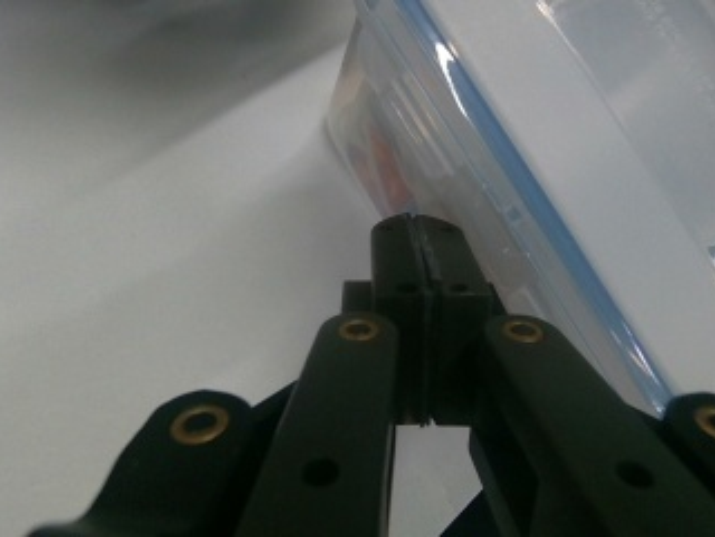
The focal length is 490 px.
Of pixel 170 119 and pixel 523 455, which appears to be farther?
pixel 170 119

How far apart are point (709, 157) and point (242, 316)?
18.9cm

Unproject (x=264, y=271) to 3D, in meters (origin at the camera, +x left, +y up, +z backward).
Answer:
(0.025, -0.001, -0.132)

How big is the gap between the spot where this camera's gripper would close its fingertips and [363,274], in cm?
3.3

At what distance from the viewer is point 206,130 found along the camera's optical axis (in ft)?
0.446

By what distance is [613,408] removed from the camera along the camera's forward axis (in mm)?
59

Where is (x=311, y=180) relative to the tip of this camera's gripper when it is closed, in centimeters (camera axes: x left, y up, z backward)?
(2.3, 2.1, -3.3)

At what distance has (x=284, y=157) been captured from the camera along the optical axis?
0.140 m

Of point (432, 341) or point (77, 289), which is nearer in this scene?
point (432, 341)

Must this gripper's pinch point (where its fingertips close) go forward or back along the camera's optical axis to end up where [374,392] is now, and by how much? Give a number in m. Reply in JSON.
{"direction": "back", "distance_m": 0.043}

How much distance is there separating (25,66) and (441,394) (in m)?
0.131

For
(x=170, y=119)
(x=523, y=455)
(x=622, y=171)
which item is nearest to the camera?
(x=523, y=455)

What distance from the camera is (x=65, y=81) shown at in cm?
12.9

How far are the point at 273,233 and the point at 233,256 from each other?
0.041ft

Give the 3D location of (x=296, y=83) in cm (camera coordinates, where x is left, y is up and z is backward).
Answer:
(1.8, 5.5, -14.6)

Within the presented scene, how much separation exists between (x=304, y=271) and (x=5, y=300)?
0.070 m

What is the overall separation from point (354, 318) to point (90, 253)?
0.077 m

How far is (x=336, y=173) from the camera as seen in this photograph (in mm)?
143

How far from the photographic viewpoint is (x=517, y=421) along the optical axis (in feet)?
0.206

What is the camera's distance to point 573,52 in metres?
0.177

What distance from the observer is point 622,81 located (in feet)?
0.594

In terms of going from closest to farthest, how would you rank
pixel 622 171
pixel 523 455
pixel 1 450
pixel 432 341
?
pixel 523 455 < pixel 432 341 < pixel 1 450 < pixel 622 171

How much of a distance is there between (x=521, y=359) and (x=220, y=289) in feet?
0.275

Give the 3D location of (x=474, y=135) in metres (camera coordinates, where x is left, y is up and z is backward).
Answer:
(-0.024, 0.027, -0.098)

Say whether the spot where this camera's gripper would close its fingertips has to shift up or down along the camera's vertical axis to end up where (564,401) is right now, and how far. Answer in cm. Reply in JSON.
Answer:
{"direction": "down", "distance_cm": 2.1}

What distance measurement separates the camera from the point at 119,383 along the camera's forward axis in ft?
0.384
